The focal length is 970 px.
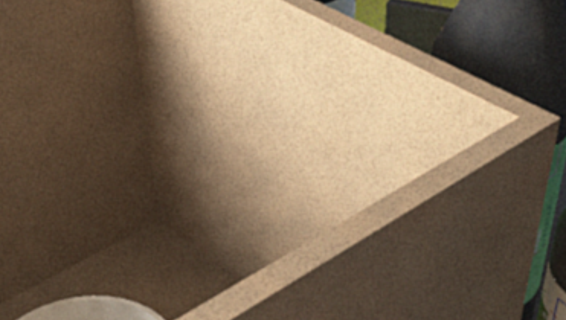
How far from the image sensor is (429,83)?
42.1 centimetres

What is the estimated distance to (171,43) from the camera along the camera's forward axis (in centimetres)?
57.3

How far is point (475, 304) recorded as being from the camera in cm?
41.2

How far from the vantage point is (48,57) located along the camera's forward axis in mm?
564

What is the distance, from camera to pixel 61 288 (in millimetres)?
629

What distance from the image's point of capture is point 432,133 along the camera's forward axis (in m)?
0.432
